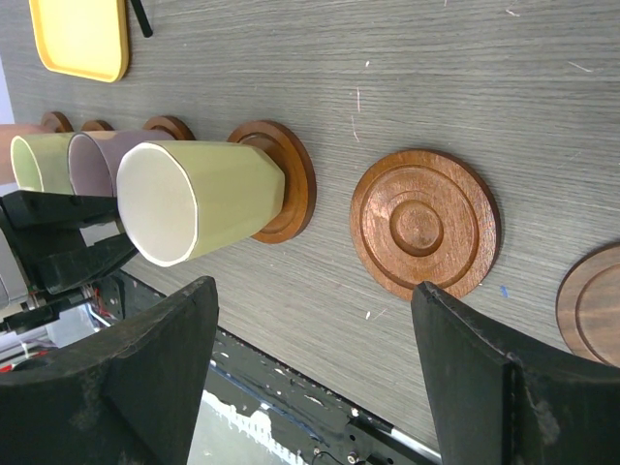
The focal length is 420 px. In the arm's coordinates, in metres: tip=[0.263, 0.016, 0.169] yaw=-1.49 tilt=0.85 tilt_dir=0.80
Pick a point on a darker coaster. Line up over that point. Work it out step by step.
Darker coaster: pixel (422, 210)
Going straight down, the gripper lands at: (460, 214)
Offset right in the image ≈ -0.027 m
Offset up in the image ≈ -0.001 m
Image right, in the arm's axes = (cos(yaw), sin(yaw)) = (cos(-1.49), sin(-1.49)) = (0.081, -0.997)
Image up, in the arm's axes = (-sin(yaw), cos(yaw)) = (0.997, 0.081)
Move = offset right * image right + offset up * image up = -0.027 * (0.081, -0.997) + (-0.001) * (0.997, 0.081) = (-0.003, 0.027) m
New position = tip + move = (0.263, 0.016) + (-0.003, 0.027) = (0.260, 0.043) m
Distance to move = sqrt((-0.003)^2 + 0.027^2) = 0.027 m
Already lined up (within 0.02 m)? 0.027 >= 0.02, so no
